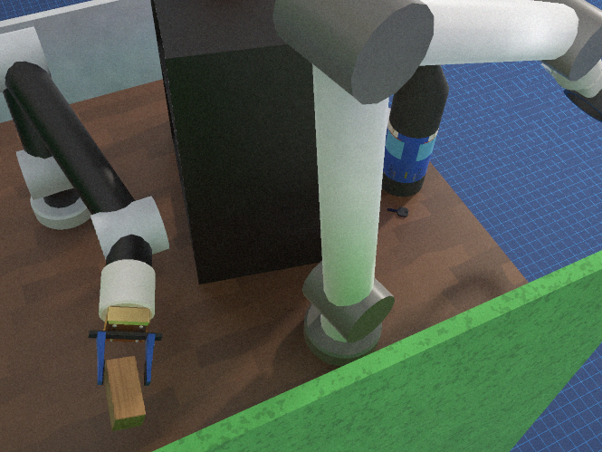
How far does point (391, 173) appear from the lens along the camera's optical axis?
1.21m

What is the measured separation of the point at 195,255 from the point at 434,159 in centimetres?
167.8

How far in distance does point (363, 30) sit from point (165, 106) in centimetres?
93.4

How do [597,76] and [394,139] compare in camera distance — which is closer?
[597,76]

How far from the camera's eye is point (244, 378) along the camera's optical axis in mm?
1012

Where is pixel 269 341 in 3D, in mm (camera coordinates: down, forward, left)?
(182, 1051, 50)

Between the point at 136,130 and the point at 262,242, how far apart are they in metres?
0.43

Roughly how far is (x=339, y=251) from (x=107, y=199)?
14.42 inches

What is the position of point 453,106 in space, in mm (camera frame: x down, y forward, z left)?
(-496, 2738, -635)

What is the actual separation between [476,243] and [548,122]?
5.668 feet

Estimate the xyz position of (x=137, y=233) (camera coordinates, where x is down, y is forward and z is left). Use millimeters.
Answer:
(10, 943, 233)

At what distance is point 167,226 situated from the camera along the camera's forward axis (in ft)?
3.87

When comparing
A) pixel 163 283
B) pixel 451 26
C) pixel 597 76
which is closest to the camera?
pixel 451 26

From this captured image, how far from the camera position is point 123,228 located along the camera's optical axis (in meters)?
0.94

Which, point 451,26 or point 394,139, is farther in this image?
point 394,139

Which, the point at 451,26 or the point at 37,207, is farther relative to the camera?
the point at 37,207

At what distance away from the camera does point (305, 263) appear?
1.14 meters

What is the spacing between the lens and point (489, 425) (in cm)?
111.7

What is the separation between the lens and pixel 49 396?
0.98 meters

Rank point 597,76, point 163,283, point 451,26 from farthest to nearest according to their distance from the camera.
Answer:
point 163,283, point 597,76, point 451,26

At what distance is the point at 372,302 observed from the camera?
92.0cm

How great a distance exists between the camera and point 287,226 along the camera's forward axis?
3.415ft

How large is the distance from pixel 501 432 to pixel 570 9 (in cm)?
75.9
